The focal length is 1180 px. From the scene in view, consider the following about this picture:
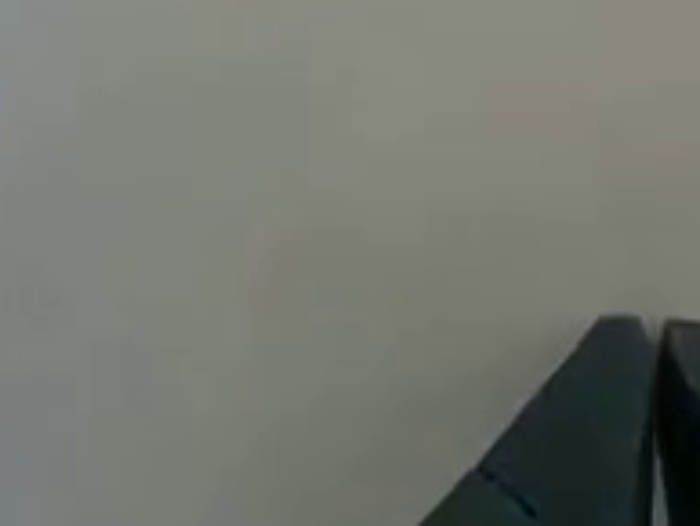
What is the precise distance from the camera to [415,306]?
0.110 metres

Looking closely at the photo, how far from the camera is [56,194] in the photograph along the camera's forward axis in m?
0.108

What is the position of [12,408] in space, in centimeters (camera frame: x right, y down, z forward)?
(-2.9, 1.2, 11.1)

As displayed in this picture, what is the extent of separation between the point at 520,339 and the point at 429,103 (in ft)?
0.077

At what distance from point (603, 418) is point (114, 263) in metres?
0.048

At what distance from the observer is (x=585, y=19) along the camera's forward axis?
106mm

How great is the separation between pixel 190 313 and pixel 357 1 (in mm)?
32

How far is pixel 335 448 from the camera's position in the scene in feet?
0.366

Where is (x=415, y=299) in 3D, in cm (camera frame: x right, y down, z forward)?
(0.6, 0.3, 11.0)

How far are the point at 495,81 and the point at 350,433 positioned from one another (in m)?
0.035

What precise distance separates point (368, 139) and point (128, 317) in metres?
0.026

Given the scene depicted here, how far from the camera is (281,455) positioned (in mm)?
112

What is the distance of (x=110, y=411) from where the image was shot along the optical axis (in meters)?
0.111

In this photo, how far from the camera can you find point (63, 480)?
11.2 centimetres

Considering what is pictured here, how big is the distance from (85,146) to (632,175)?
0.162ft

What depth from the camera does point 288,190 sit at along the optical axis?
108 millimetres

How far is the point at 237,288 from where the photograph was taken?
10.9 centimetres

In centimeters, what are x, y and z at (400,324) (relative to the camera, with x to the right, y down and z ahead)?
(0.5, 0.6, 11.0)
